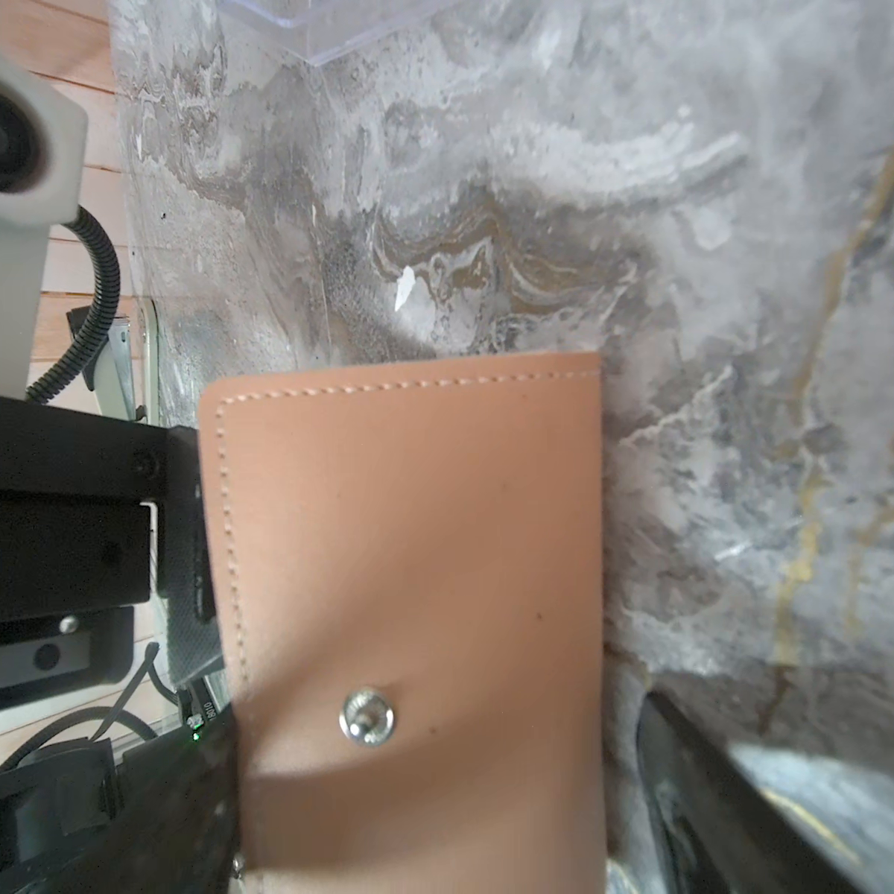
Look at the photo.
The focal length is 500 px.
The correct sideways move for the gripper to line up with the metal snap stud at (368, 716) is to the left.
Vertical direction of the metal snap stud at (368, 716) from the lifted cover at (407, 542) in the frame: down
